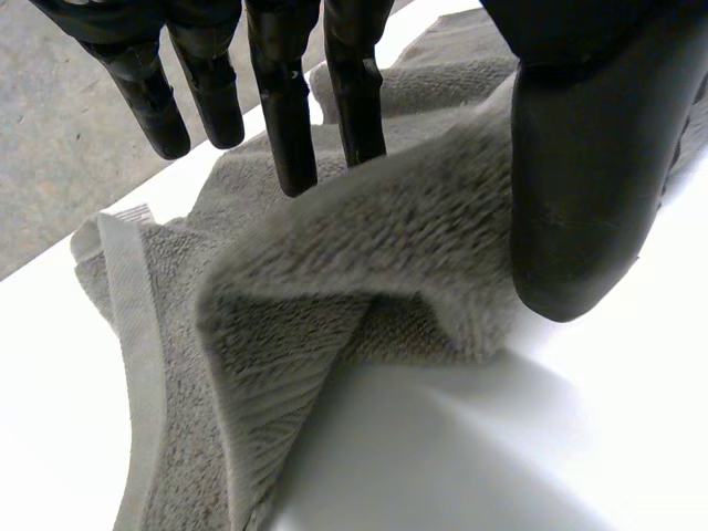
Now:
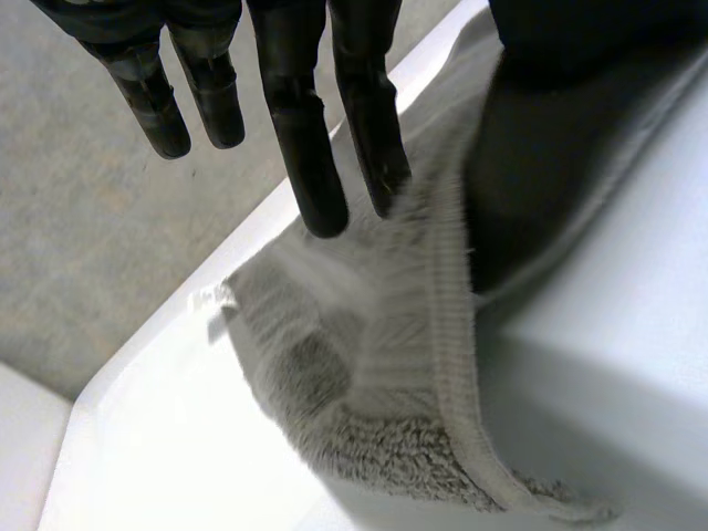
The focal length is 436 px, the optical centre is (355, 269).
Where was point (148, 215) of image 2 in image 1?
[18, 170]
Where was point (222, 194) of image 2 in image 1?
[109, 162]
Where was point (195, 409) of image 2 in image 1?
[14, 382]
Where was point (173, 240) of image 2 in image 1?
[45, 201]
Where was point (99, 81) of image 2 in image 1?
out of view
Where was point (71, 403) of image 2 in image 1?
out of view
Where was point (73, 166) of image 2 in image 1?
out of view
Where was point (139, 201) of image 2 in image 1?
[9, 154]
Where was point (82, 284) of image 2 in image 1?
out of view
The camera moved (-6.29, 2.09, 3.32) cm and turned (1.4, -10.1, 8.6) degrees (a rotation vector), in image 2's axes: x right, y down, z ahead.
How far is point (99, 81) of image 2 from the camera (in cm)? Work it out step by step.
Match in image 1: out of view, so can't triangulate
Depth ~ 56.9 cm
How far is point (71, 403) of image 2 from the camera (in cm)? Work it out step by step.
Match in image 1: out of view, so can't triangulate
Depth ~ 60.6 cm
